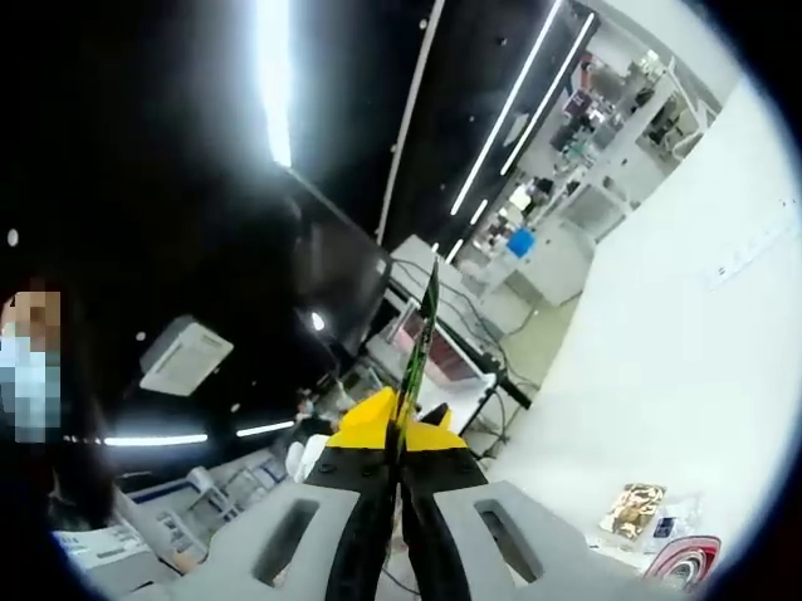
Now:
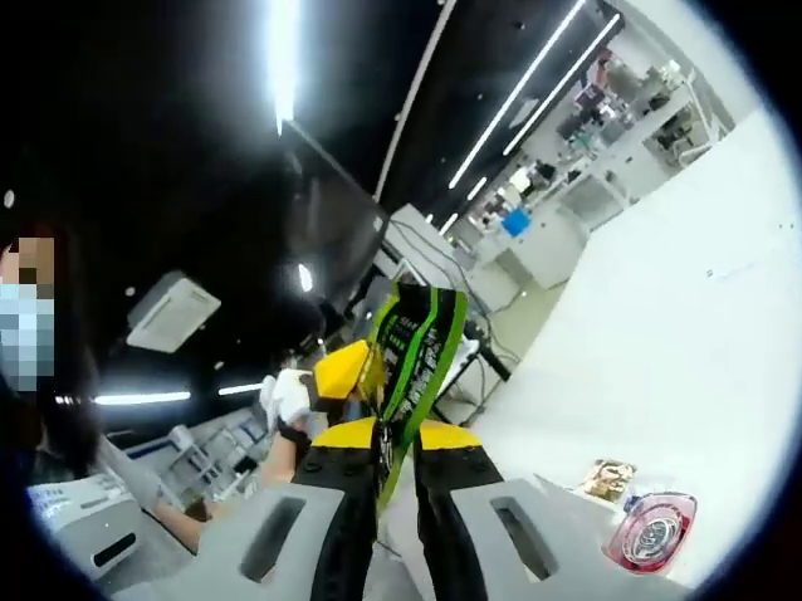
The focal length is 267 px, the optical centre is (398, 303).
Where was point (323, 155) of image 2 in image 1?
[321, 199]
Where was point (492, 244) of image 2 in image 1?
[499, 267]
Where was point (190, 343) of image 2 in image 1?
[204, 387]
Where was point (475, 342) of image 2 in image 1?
[492, 376]
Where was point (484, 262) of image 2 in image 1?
[493, 286]
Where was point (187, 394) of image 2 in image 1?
[204, 436]
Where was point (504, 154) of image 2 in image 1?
[502, 173]
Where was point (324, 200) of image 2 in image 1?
[325, 244]
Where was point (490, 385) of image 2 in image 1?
[510, 413]
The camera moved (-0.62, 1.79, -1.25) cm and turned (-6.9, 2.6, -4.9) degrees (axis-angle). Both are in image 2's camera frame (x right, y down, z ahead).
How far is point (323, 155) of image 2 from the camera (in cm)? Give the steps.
Same point in image 1: (321, 199)
Lens distortion: too large to triangulate
Depth ≈ 42.3 cm
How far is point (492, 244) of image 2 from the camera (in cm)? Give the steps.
Same point in image 1: (499, 267)
Lens distortion: small
Corrected for the turn = (499, 267) rotated by (6.9, -2.6, 4.9) degrees = (491, 243)
Parallax in x = 491 - 492 = -1 px, too small to triangulate
Depth ≈ 315.4 cm
